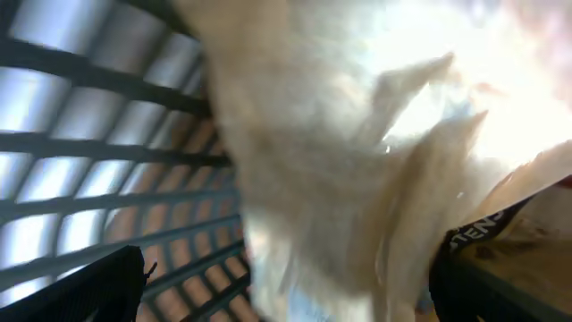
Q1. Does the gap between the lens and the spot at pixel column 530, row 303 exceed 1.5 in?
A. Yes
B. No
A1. A

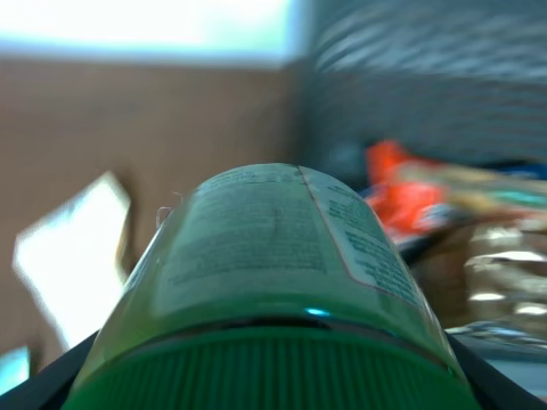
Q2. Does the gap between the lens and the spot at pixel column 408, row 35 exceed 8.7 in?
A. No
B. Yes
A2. B

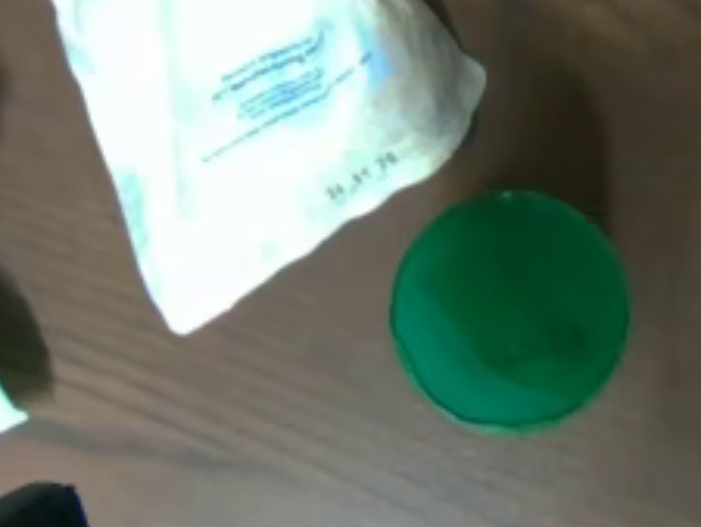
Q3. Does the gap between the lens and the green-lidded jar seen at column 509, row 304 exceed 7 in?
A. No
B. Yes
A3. B

